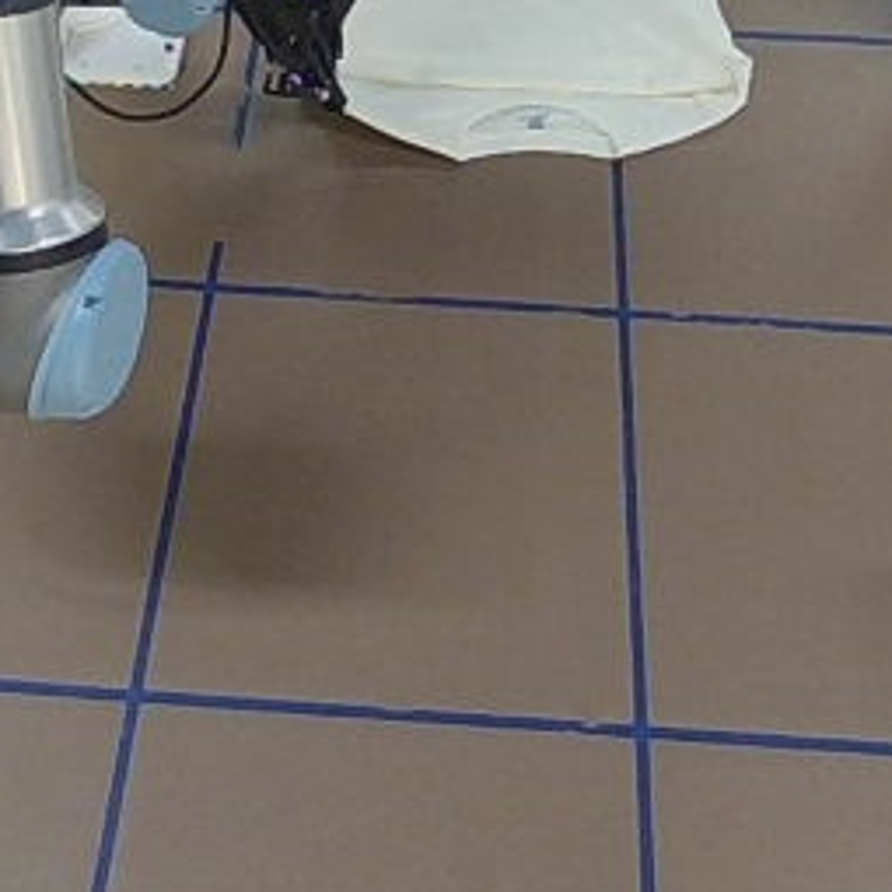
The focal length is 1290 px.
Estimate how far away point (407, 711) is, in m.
1.014
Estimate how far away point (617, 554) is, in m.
1.091
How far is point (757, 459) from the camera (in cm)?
114.4
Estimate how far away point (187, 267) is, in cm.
126.6
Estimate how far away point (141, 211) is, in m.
1.305
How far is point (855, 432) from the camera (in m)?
1.164
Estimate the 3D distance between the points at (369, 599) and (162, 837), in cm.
24.1
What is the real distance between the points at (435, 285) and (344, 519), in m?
0.268
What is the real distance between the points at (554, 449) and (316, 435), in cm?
21.2
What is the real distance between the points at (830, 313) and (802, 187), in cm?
15.9
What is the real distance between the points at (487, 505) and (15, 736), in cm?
42.6
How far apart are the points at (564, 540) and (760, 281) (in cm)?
35.1
